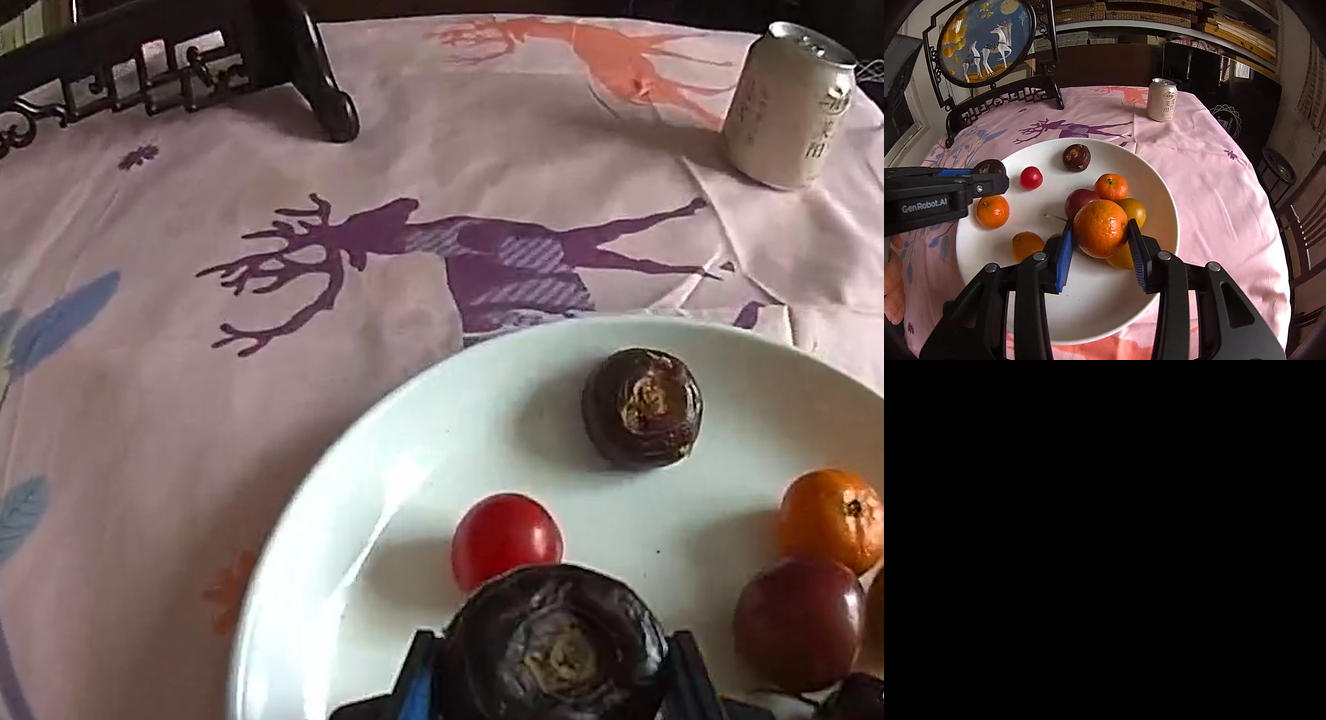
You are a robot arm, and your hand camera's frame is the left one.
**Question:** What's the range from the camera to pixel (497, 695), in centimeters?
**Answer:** ~9.9 cm

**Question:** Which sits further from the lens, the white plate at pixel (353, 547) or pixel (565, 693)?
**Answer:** the white plate at pixel (353, 547)

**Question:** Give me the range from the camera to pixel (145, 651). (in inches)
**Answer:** ~7.1 in

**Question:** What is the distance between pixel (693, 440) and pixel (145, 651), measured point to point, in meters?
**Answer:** ~0.189 m

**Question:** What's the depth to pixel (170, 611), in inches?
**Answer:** ~7.4 in

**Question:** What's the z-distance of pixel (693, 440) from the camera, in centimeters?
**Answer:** ~21.2 cm

